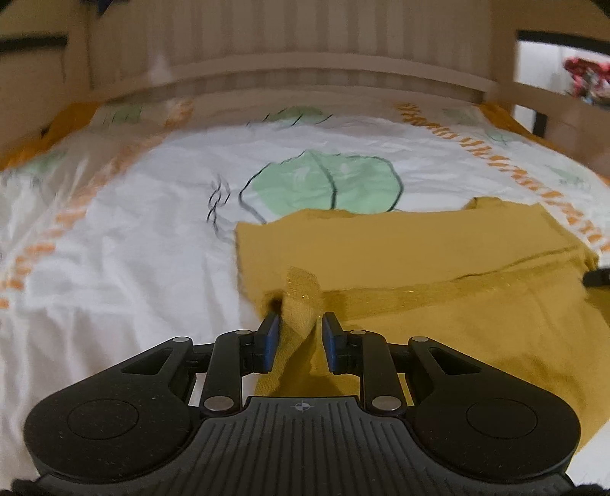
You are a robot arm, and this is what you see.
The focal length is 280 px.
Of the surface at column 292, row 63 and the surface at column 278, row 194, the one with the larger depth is the surface at column 292, row 63.
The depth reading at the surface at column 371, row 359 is 3 inches.
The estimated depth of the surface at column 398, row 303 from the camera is 8 inches.
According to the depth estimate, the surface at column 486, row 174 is 17 inches from the camera.
